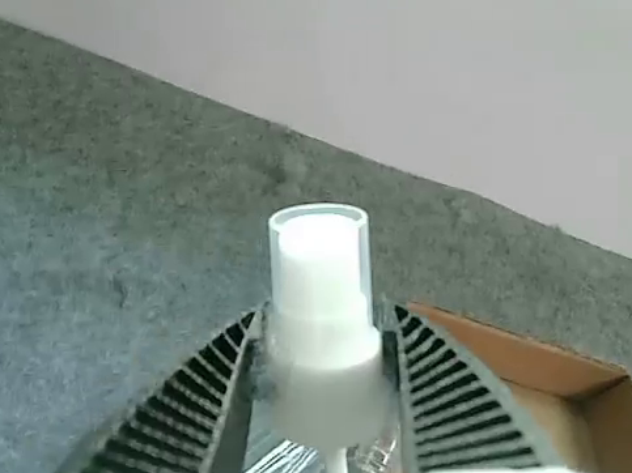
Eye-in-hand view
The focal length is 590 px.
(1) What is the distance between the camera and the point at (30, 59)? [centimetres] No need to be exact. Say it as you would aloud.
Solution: forty-three centimetres
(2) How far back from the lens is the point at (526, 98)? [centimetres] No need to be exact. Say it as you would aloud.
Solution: forty-three centimetres
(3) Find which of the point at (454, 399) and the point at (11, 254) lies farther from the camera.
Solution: the point at (11, 254)
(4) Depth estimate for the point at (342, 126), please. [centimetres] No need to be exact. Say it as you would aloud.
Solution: forty-six centimetres
